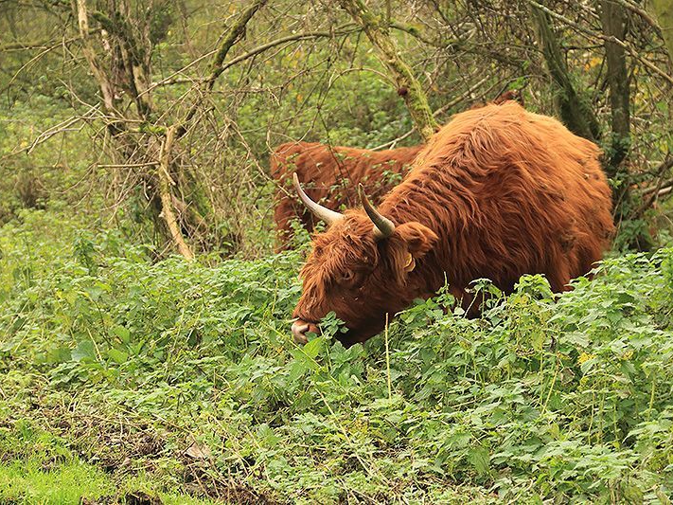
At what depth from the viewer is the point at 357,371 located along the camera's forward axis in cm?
1228

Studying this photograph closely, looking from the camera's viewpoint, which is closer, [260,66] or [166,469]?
[166,469]

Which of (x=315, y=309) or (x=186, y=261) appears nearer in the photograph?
(x=315, y=309)

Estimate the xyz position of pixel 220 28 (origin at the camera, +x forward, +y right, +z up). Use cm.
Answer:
(2791, -157, 301)

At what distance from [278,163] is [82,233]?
450 cm

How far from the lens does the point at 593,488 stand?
822 centimetres

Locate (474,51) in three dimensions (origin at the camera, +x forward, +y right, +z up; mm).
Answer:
(20829, 1388, 2016)

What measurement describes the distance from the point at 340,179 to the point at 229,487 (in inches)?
443

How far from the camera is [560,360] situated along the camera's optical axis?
410 inches

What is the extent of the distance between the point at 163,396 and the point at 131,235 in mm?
9404

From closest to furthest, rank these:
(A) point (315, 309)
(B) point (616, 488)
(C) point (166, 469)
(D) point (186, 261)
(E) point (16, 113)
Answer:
(B) point (616, 488), (C) point (166, 469), (A) point (315, 309), (D) point (186, 261), (E) point (16, 113)

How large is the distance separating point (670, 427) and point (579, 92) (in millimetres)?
11542

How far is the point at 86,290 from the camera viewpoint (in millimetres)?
14803

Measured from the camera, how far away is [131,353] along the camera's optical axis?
13851 millimetres

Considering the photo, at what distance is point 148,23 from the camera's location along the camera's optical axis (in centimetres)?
2167

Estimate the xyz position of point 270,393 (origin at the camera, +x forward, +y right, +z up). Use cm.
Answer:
(1180, -38, -80)

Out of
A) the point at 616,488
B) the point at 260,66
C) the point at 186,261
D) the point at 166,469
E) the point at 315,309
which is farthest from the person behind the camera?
the point at 260,66

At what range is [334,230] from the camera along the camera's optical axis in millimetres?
14367

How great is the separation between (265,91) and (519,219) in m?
5.10

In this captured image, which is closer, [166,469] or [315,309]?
[166,469]

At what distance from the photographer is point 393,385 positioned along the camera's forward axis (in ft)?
39.1

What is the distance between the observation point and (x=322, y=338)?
12.6m

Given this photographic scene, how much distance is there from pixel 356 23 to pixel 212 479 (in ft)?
34.8
